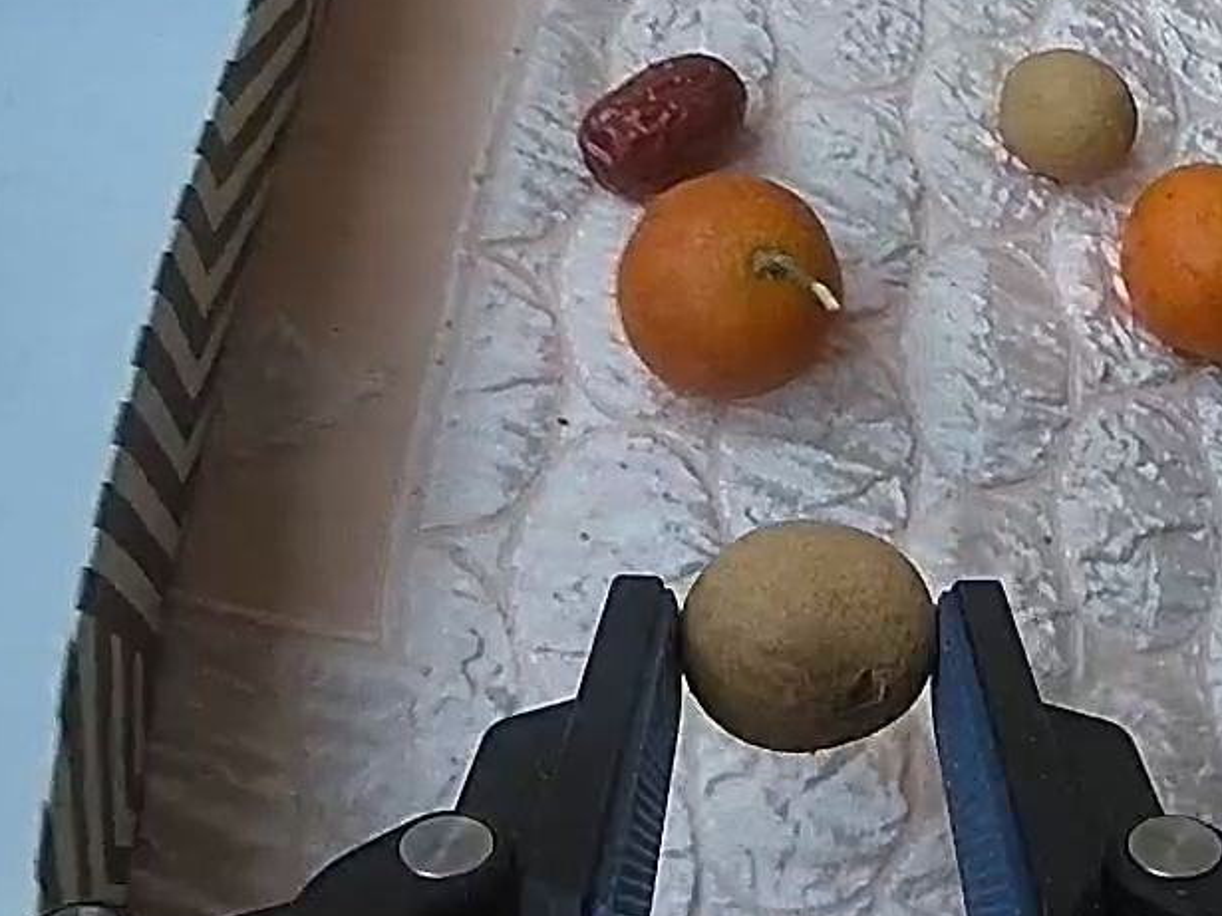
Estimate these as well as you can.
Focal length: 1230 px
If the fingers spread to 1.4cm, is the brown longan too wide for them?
yes

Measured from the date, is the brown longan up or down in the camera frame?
down

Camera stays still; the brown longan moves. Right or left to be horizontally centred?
left

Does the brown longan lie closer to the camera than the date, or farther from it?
closer

